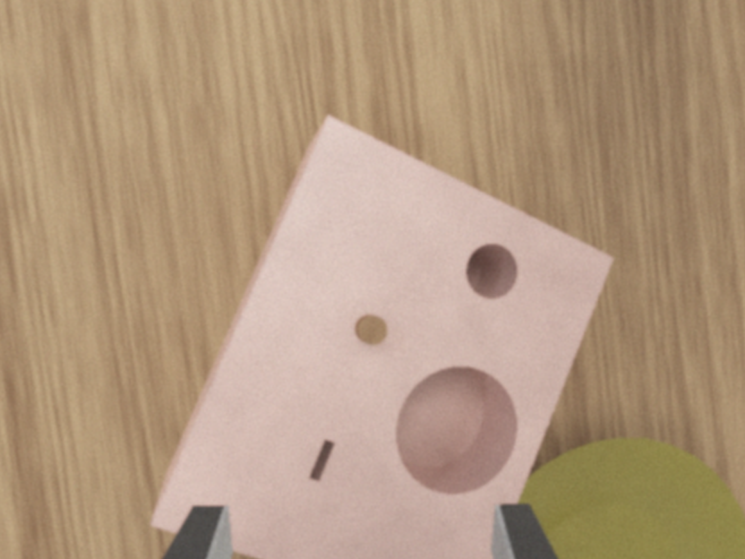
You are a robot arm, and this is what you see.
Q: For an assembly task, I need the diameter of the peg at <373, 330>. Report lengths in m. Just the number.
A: 0.01
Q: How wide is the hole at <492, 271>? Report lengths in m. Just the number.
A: 0.02
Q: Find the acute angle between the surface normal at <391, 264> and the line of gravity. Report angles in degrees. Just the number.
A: 0
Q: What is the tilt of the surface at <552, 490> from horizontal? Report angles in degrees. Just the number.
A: 13
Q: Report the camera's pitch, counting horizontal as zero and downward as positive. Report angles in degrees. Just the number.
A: 78
